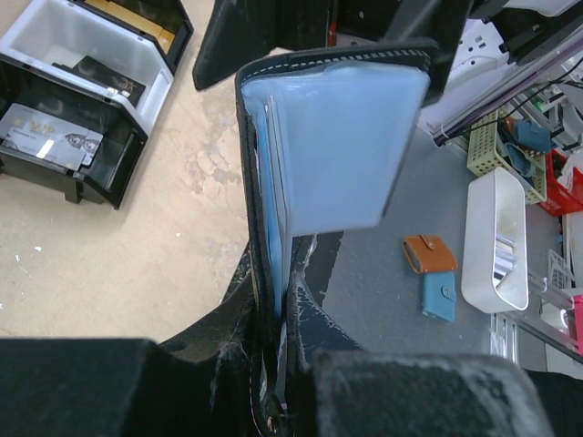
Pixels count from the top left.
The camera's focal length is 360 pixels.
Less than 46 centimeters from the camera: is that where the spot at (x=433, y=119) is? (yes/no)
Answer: no
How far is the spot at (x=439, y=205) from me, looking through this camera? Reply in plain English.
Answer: Estimated at 80.2 centimeters.
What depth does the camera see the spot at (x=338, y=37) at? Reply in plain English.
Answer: It's about 22.8 centimeters away.
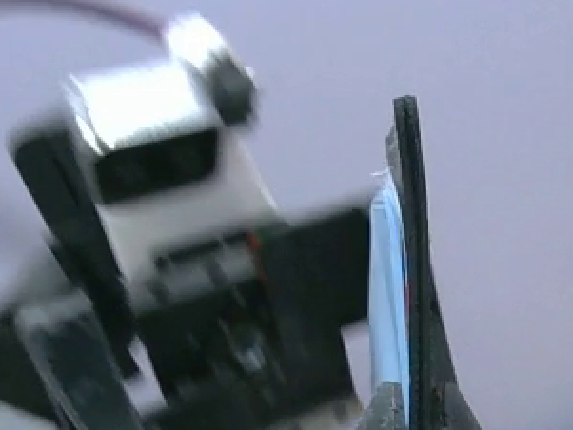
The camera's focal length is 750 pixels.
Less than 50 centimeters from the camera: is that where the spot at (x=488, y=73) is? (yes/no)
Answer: no
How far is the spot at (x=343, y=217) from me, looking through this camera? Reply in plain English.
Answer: Estimated at 26.9 centimeters.
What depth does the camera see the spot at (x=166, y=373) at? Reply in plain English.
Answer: It's about 27.1 centimeters away.
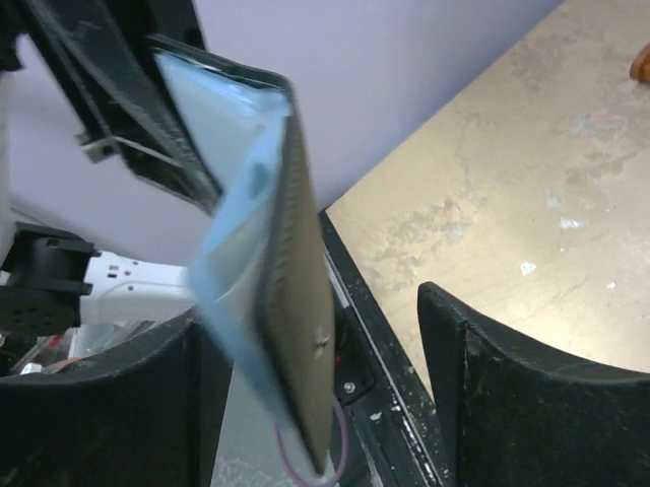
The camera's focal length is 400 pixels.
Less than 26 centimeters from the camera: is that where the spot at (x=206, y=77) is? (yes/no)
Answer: yes
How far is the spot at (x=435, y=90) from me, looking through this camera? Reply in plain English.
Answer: Estimated at 69.4 centimeters.
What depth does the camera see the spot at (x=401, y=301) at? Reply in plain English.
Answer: It's about 54.8 centimeters away.
